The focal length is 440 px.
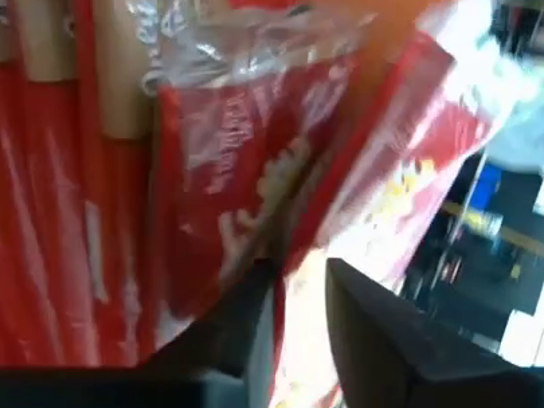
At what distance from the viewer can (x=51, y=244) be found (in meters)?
0.10

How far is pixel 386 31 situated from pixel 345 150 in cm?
3.2

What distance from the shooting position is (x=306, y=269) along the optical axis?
0.326ft

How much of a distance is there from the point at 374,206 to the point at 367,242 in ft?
0.04

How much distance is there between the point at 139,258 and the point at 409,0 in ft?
0.27

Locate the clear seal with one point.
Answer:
(466, 23)

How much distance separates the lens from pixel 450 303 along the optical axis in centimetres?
252.2

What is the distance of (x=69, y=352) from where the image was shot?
11.6cm

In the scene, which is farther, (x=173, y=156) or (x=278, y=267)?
(x=278, y=267)

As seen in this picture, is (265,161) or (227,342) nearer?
(227,342)

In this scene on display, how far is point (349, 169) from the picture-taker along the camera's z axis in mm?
91

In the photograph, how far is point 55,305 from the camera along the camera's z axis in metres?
0.11

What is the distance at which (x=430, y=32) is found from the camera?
92mm

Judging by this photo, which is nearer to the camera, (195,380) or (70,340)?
(195,380)

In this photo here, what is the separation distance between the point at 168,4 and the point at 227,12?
0.01m

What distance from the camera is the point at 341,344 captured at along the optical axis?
9.5 cm

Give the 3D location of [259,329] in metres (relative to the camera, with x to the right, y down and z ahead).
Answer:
(-0.002, 0.022, 0.076)

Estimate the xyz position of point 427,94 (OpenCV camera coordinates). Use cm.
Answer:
(3.3, -2.3, 9.3)
